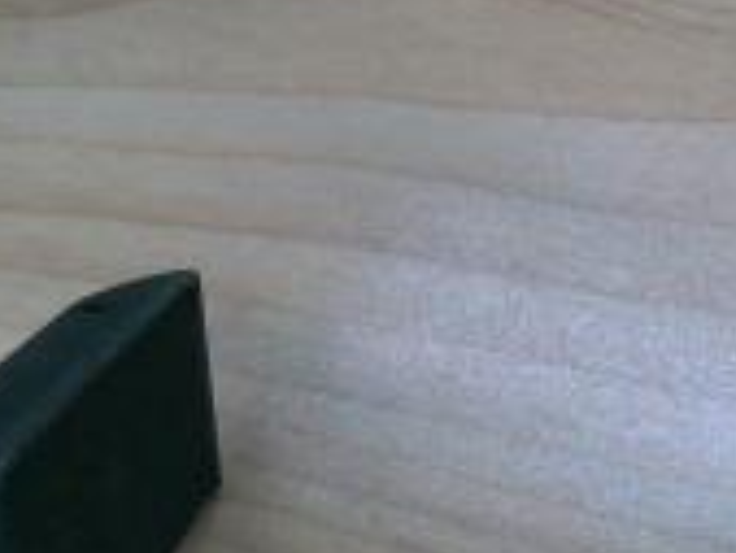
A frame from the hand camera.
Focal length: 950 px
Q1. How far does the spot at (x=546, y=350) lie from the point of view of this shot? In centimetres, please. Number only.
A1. 7.3

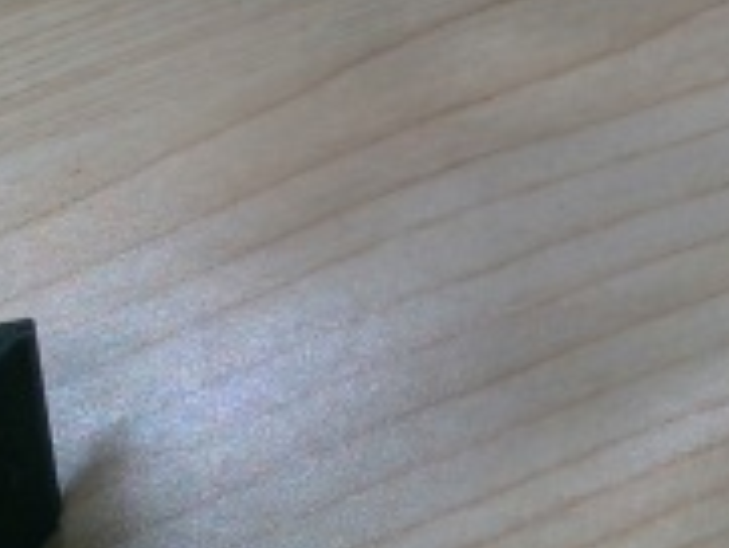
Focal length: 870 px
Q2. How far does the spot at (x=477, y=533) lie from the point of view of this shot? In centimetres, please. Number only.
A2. 8.0

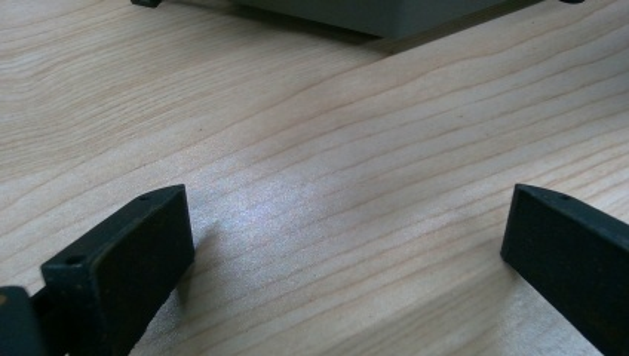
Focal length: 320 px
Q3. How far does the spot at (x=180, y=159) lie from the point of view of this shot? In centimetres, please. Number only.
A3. 9.5

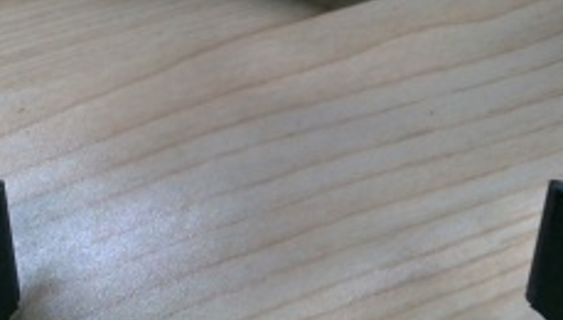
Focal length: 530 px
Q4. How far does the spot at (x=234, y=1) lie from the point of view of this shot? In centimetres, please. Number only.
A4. 12.1

